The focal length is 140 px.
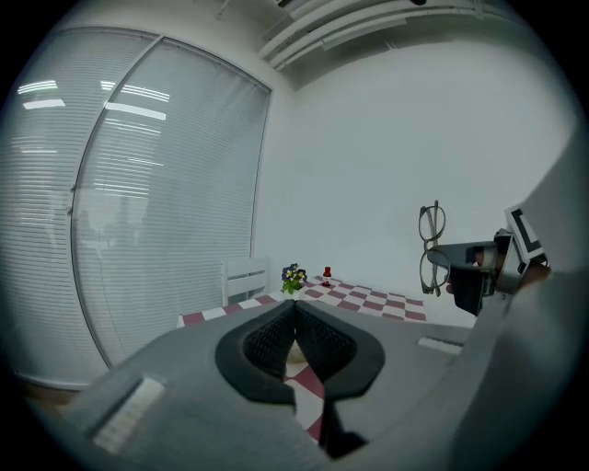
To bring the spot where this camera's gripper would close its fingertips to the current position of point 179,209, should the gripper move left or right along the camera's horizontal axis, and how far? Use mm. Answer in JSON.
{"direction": "left", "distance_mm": 623}

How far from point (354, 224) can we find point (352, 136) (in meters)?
0.586

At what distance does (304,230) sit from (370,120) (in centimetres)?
86.7

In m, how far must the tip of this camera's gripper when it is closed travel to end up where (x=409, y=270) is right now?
0.734

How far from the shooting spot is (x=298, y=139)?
1.041 metres

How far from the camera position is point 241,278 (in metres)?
0.869

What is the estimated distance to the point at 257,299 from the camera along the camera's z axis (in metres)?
0.517

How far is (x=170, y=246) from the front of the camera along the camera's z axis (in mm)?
596

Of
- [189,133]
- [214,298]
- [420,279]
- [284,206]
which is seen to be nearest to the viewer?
[420,279]

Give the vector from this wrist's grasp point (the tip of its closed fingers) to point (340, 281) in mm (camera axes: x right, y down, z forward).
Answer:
(268, 235, 669)

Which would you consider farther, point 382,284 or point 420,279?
point 382,284

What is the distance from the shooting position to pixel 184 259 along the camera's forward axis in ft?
2.142

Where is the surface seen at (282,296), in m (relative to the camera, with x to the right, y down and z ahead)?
(-0.046, 0.272, 0.567)

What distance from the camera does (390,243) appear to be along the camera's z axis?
628 mm

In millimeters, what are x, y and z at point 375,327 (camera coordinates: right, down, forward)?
(45, 53, 62)

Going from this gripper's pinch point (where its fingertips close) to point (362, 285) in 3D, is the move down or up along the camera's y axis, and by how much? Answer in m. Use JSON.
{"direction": "down", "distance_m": 0.240}

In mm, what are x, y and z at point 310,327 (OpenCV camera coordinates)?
(12, 65, 84)

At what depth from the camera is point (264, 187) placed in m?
1.000

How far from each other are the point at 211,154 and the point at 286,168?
601mm

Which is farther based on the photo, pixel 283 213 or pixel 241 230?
pixel 283 213

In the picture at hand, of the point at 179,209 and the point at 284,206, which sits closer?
the point at 179,209

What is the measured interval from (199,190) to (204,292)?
61.1 cm

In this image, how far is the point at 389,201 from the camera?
634 millimetres

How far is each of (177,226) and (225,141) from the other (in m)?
0.611

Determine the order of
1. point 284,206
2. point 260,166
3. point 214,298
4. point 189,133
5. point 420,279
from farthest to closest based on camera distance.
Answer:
point 284,206
point 260,166
point 214,298
point 189,133
point 420,279

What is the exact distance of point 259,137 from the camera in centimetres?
93.7

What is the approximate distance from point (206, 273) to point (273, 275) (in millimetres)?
494
